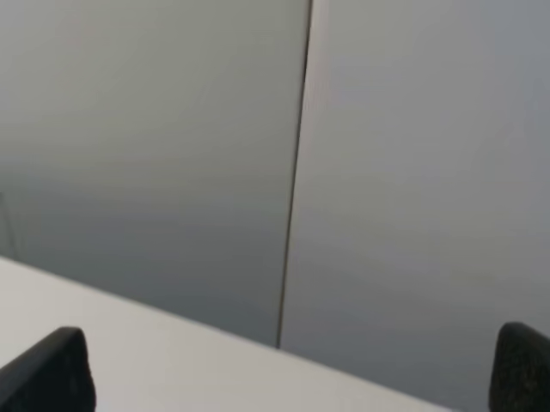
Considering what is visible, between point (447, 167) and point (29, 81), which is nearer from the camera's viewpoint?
point (447, 167)

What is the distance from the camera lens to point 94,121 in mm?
594

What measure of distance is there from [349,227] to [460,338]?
16.1 cm

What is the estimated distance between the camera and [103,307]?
1.656ft

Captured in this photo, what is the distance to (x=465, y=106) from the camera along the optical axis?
42.0 cm

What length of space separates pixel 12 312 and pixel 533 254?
0.473 metres

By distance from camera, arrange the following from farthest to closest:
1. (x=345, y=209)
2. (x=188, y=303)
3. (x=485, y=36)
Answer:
1. (x=188, y=303)
2. (x=345, y=209)
3. (x=485, y=36)

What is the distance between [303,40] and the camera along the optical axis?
0.451 metres

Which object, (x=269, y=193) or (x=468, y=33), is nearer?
(x=468, y=33)

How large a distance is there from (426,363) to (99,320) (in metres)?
0.344

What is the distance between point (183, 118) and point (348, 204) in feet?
0.632

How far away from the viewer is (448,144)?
44.0cm

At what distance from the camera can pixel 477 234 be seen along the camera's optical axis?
0.472 meters

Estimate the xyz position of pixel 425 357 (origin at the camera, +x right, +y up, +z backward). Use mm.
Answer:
(160, -162, -568)

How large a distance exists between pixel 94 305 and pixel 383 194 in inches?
11.60

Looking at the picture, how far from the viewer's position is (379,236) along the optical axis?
516 millimetres

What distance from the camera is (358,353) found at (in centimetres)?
61.0

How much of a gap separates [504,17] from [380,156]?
14.7 cm

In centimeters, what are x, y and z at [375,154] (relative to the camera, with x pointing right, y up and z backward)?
(8.9, 4.8, -47.1)

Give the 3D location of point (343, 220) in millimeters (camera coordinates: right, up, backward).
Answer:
(66, -13, -523)

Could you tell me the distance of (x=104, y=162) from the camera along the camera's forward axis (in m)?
0.621

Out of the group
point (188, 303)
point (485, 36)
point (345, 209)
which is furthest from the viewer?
point (188, 303)

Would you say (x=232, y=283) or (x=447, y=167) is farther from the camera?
(x=232, y=283)
